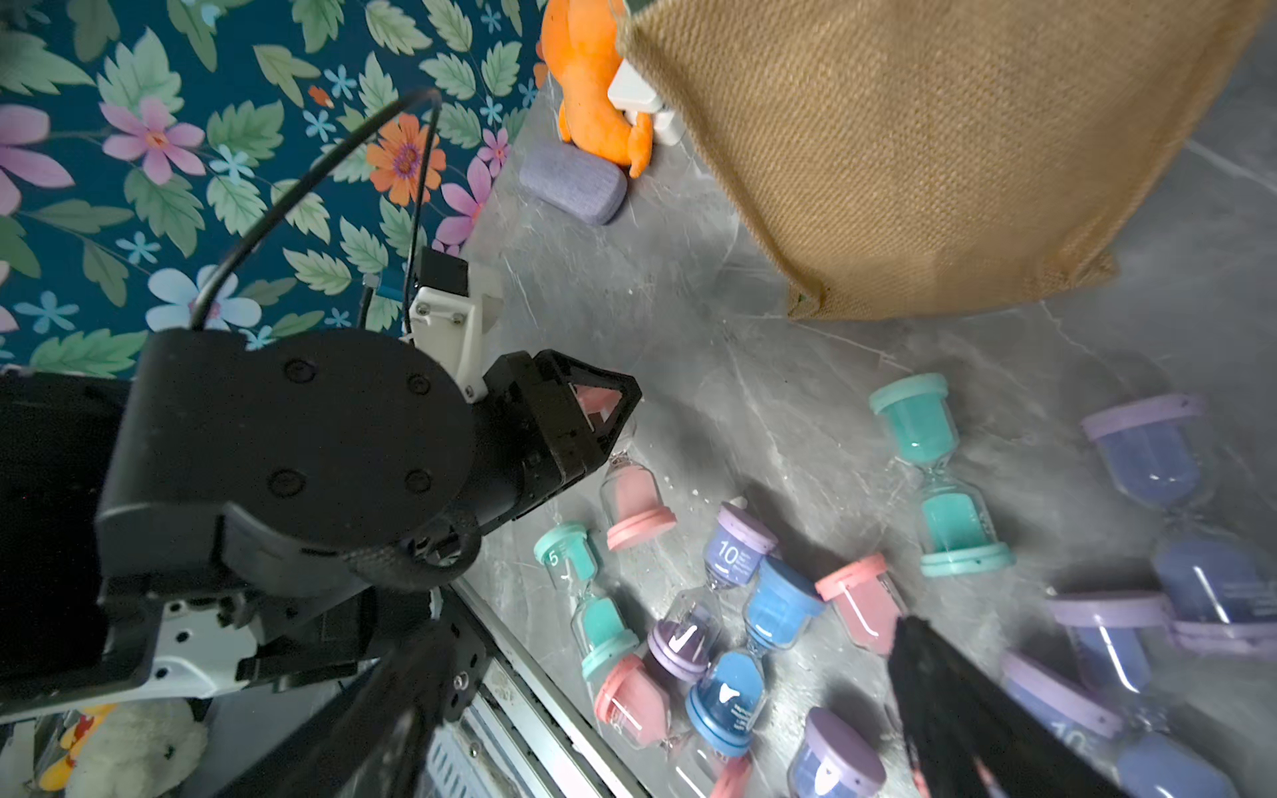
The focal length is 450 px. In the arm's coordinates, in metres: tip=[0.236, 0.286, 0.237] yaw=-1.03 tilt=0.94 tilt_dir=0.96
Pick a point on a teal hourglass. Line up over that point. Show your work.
Teal hourglass: pixel (940, 477)
Where the gripper would land: (829, 602)
Error right in the picture ~ 0.067 m
Error up in the picture ~ 0.063 m
Picture right, in the arm's axes = (cos(yaw), sin(yaw)) = (cos(-1.03), sin(-1.03)) = (0.515, -0.857)
Picture up, in the arm's axes = (-sin(yaw), cos(yaw)) = (0.857, 0.515)
Move = error right * picture right + error up * picture up = 0.067 * (0.515, -0.857) + 0.063 * (0.857, 0.515) = (0.088, -0.025) m
New position = tip + move = (0.236, 0.286) + (0.088, -0.025) = (0.324, 0.261) m
Distance to move = sqrt(0.088**2 + (-0.025)**2) = 0.091 m
Lined up before moving (within 0.02 m)? 0.091 >= 0.02, so no
